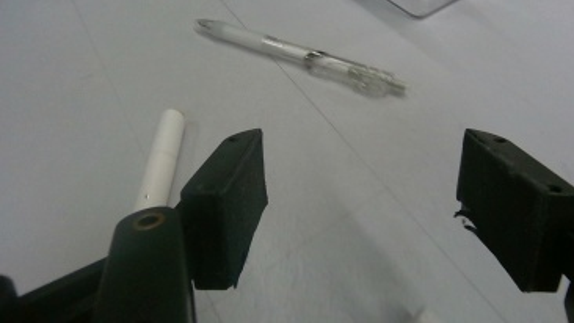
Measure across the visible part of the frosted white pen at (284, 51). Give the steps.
Real span: about 14.4 cm
Opposite edges: (197, 22), (403, 91)
Span in pixels = sqrt((403 - 197)^2 + (91 - 22)^2) = 217 px
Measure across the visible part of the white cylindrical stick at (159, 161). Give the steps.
Real span: about 1.1 cm
Opposite edges: (150, 159), (174, 165)
Span in pixels = sqrt((174 - 150)^2 + (165 - 159)^2) = 25 px
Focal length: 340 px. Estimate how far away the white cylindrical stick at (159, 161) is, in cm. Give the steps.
Distance = focal length * real span / span in pixels = 340 * 1.1 / 25 = 15.0 cm
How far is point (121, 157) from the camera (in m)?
0.17
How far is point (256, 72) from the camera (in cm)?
21.3
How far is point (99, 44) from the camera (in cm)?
22.4
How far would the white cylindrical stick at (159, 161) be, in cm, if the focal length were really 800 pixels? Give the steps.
Distance = focal length * real span / span in pixels = 800 * 1.1 / 25 = 35.2 cm
